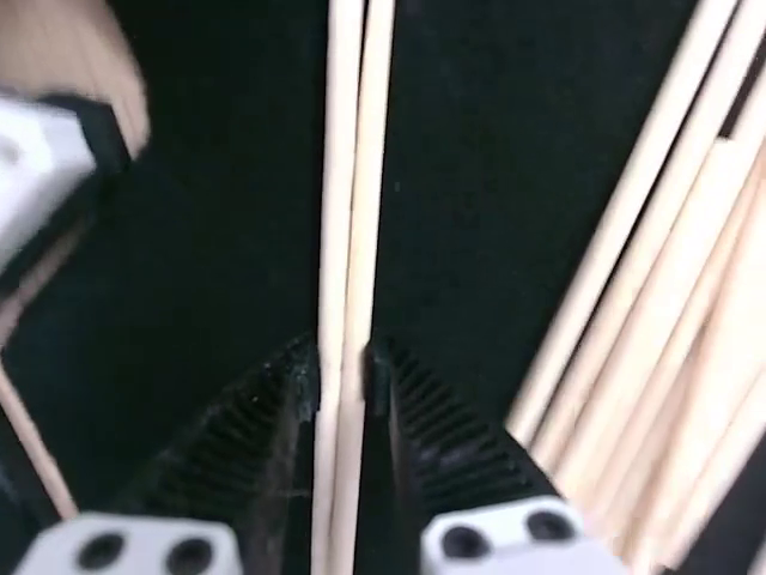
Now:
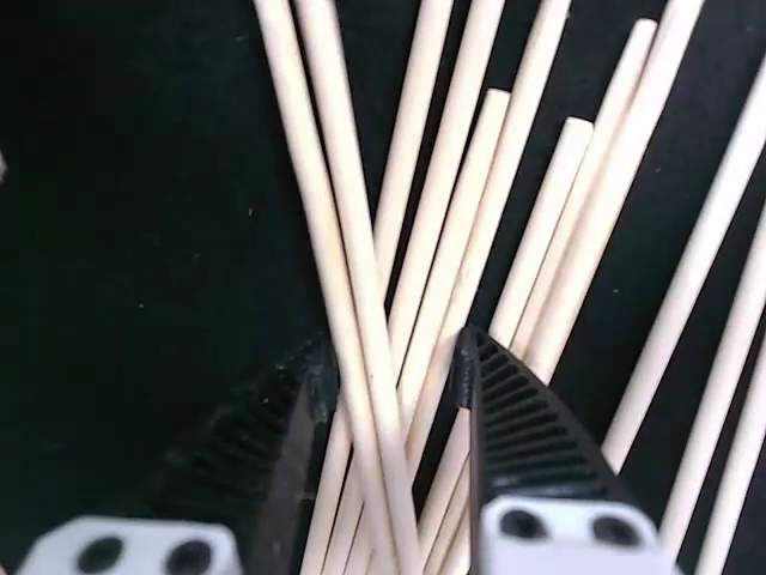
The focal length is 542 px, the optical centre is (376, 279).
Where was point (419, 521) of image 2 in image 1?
hidden
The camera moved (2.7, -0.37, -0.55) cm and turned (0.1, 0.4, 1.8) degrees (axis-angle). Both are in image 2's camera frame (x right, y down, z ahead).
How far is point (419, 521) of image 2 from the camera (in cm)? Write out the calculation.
In image 1: hidden, so can't triangulate
Estimated depth: about 14.3 cm
